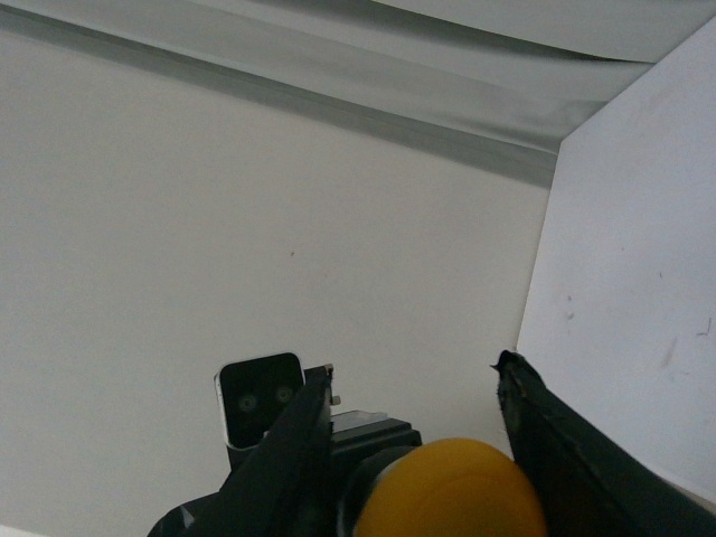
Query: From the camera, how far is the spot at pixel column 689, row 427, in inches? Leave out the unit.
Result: 15
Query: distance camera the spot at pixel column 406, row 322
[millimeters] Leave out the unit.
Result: 775
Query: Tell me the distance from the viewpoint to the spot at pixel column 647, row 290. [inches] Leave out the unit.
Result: 19
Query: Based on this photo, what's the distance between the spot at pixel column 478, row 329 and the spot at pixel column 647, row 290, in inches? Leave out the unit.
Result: 13
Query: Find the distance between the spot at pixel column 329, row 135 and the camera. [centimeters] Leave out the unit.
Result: 80
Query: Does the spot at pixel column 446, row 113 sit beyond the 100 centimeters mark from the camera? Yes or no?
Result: No.
